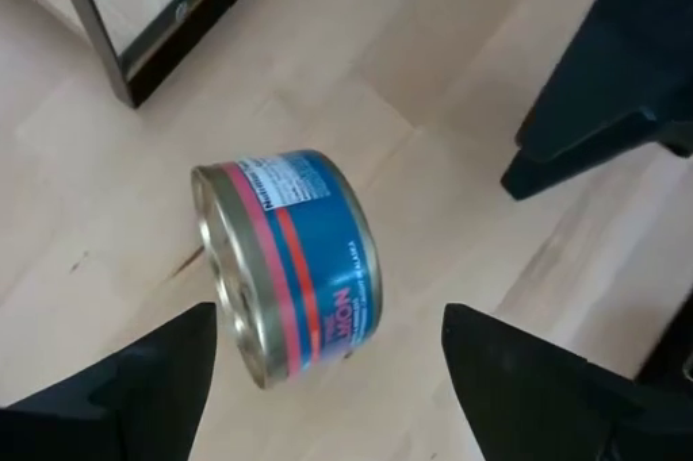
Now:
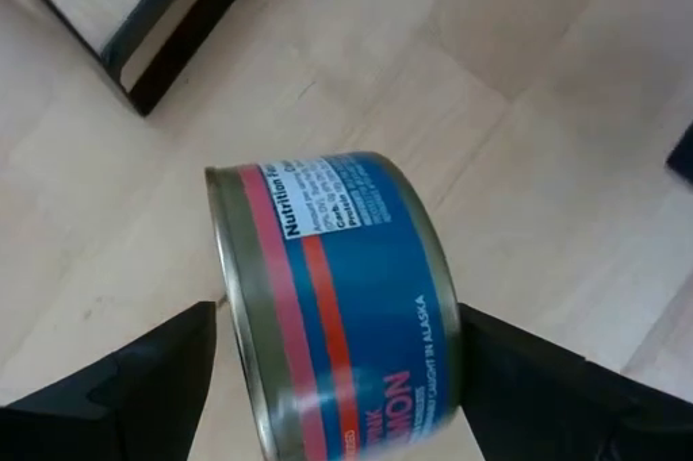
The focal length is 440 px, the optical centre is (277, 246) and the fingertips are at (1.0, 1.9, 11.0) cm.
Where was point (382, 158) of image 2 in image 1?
[320, 155]
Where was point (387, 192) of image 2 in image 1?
[326, 176]
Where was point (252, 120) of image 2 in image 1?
[222, 121]
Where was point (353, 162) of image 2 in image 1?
[301, 158]
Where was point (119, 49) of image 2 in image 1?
[129, 56]
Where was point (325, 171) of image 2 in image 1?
[283, 164]
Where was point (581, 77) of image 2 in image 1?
[462, 116]
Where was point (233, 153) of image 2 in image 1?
[206, 145]
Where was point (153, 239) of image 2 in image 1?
[136, 208]
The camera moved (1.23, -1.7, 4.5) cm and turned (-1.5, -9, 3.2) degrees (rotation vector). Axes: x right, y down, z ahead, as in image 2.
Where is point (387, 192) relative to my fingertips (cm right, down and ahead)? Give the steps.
Match in image 1: (326, 176)
Lens distortion: small
Corrected for the turn = (326, 176) rotated by (1.5, 9, -3.2) degrees = (394, 157)
Parallax in y = 157 - 192 = -35 px
Pixels from centre = 157 - 246 = -89 px
Depth = (focal length * move down - pixels from centre * move ahead) / parallax = (440 * (-1.7) - (-89) * 4.5) / (-35) = (-748 - (-400.5)) / (-35) = -347.5 / (-35) = 9.9 cm
Right of the camera = (x - centre x) * depth / focal length = (387 - 277) * 9.9 / 440 = 2.5 cm
Down from the camera = (y - centre y) * depth / focal length = (192 - 246) * 9.9 / 440 = -1.2 cm
Offset = (right, down, depth) - fingertips = (2.5, -1.2, 9.9) - (1.0, 1.9, 11.0) = (1.5, -3.1, -1.1) cm
Would the fingertips close on that exact spot? no
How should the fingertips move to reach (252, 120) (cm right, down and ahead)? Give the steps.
Match in image 1: (222, 121)
Lens distortion: small
Corrected for the turn = (222, 121) rotated by (1.5, 9, -3.2) degrees = (284, 111)
Parallax in x = 284 - 252 = 32 px
Pixels from centre = 284 - 277 = 7 px
Depth = (focal length * move right - pixels from centre * move ahead) / parallax = (440 * 1.23 - 7 * 4.5) / 32 = (541.2 - 31.5) / 32 = 509.7 / 32 = 15.9 cm
Right of the camera = (x - centre x) * depth / focal length = (252 - 277) * 15.9 / 440 = -0.9 cm
Down from the camera = (y - centre y) * depth / focal length = (120 - 246) * 15.9 / 440 = -4.6 cm
Offset = (right, down, depth) - fingertips = (-0.9, -4.6, 15.9) - (1.0, 1.9, 11.0) = (-1.9, -6.5, 4.9) cm
Would the fingertips close on that exact spot? no
